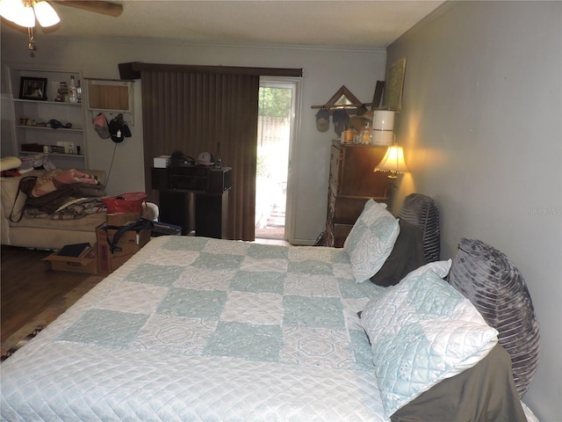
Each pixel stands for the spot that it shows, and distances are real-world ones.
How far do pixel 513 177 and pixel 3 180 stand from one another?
4.26 m

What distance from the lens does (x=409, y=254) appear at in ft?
7.38

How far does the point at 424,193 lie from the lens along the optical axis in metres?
2.93

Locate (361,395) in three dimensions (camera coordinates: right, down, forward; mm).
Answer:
(263, 602, 1343)

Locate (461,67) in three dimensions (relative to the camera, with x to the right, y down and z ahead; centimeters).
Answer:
(105, -83, 238)

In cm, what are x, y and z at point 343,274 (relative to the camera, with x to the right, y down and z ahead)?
(36, 36, 234)

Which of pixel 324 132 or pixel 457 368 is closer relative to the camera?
pixel 457 368

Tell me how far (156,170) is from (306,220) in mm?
1826

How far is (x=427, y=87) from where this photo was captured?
9.77ft

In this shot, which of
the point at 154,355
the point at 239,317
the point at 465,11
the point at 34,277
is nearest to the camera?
the point at 154,355

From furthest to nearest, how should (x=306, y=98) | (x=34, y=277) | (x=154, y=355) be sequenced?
1. (x=306, y=98)
2. (x=34, y=277)
3. (x=154, y=355)

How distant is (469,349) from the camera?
115cm

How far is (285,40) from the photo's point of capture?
4289mm

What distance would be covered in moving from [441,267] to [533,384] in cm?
54

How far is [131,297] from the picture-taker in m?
1.92

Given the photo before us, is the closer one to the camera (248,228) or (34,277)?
(34,277)

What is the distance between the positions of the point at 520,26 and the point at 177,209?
372 centimetres

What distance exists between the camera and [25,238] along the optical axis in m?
4.09

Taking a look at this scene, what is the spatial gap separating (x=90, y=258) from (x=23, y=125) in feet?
7.81

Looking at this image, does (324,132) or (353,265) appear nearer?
(353,265)

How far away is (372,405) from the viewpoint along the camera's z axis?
1.31 meters

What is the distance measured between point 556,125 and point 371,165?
210 centimetres

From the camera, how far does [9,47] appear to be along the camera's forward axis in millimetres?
4793
